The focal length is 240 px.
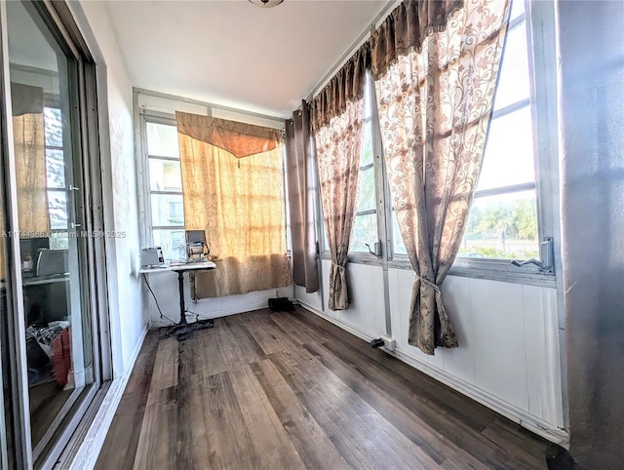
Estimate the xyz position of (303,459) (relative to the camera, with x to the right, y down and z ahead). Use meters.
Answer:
(-0.04, 1.04, 1.10)

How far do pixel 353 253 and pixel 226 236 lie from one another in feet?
5.73

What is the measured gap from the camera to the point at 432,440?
3.84ft

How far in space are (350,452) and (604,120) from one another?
1.70 metres

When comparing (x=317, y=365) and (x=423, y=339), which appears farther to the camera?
(x=317, y=365)

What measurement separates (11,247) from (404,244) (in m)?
1.98

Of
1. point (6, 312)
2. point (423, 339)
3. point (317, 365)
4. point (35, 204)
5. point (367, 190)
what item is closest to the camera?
point (6, 312)

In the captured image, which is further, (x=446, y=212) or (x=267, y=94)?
(x=267, y=94)

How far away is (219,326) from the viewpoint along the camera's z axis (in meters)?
2.88

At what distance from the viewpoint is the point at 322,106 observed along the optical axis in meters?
2.67

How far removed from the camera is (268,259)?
343cm

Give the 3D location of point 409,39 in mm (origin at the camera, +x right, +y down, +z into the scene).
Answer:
(657, -1311, 1597)

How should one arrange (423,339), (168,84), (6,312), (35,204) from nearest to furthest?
(6,312) < (35,204) < (423,339) < (168,84)

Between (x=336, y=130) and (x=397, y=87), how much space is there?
0.81m

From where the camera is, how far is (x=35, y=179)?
1104 millimetres

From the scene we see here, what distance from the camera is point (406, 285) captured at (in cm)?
184

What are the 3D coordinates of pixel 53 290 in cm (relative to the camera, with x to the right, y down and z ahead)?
(-134, 29, 123)

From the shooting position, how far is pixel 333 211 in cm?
253

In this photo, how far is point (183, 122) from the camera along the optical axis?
2949mm

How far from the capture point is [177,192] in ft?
10.1

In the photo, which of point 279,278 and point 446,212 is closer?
point 446,212

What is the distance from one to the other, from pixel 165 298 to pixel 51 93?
7.53ft

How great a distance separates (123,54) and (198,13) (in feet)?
3.27
